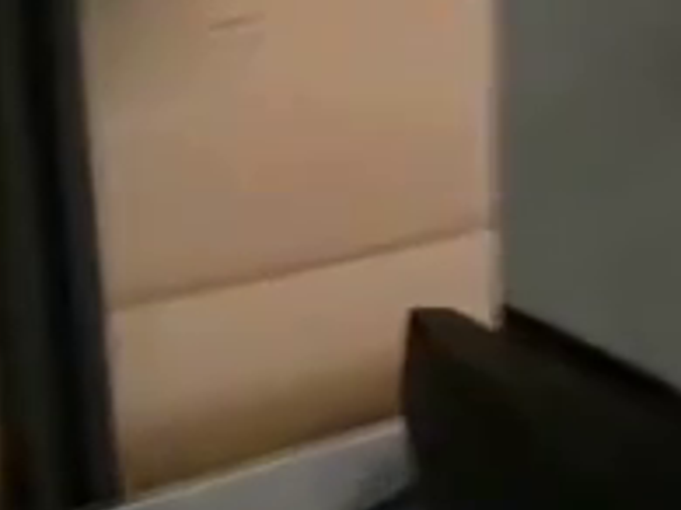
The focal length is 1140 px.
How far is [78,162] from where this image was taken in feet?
0.73

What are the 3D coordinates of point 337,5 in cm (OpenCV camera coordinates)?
(-0.1, -5.7, 26.1)

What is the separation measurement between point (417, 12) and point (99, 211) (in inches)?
3.70

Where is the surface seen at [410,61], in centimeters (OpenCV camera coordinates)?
(1.5, -4.6, 27.9)

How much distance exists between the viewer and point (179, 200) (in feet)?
0.80

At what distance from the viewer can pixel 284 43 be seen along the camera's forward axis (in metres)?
0.25

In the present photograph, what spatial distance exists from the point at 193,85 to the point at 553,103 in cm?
121.2

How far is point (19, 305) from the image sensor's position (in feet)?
0.74

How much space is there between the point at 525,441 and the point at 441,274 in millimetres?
209

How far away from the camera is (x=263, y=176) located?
10.12 inches

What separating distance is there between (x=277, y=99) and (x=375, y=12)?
0.03 meters

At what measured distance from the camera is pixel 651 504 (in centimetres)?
7.6

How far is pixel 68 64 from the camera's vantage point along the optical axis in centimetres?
21.9

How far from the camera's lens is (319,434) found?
281 mm

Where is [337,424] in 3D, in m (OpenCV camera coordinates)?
(-0.002, 0.040, 0.284)

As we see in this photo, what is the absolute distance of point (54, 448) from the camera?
235mm

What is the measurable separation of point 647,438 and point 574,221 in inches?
55.42

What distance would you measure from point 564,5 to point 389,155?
1169 mm
